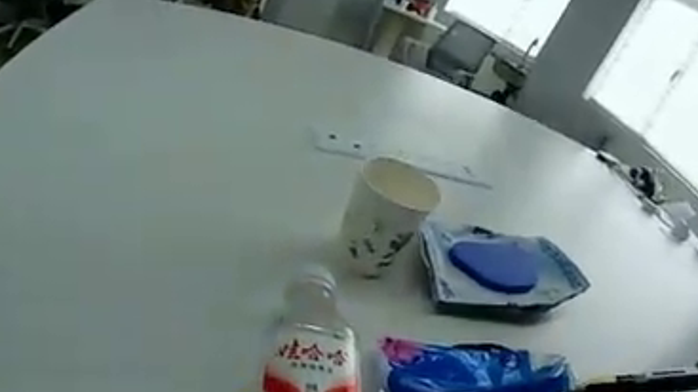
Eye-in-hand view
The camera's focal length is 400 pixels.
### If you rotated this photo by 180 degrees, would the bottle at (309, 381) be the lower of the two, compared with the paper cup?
no

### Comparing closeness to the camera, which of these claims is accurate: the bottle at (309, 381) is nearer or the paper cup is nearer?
the bottle is nearer

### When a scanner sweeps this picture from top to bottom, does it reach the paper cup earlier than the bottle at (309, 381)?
yes

